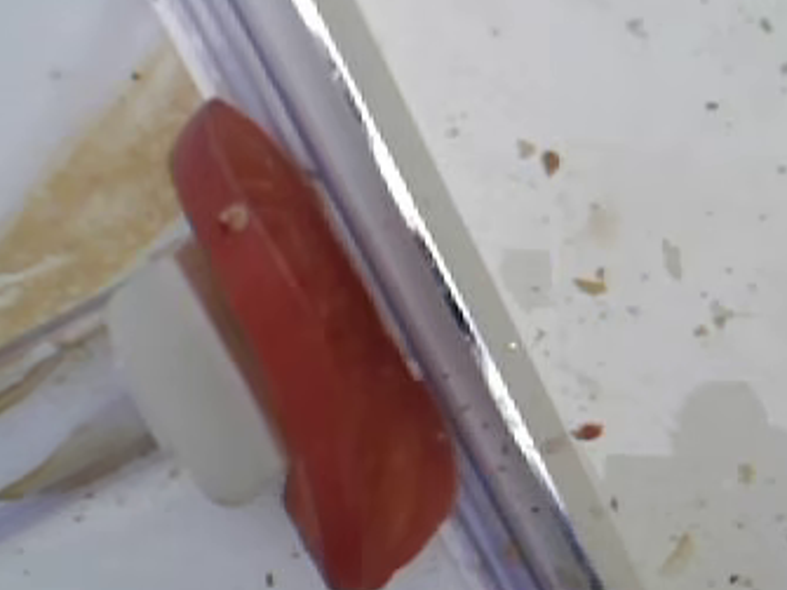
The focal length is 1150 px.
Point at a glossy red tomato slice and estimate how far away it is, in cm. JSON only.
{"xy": [362, 433], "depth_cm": 17.9}
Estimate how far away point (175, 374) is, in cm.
17.1
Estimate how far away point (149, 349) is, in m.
0.17
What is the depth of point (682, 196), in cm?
22.1
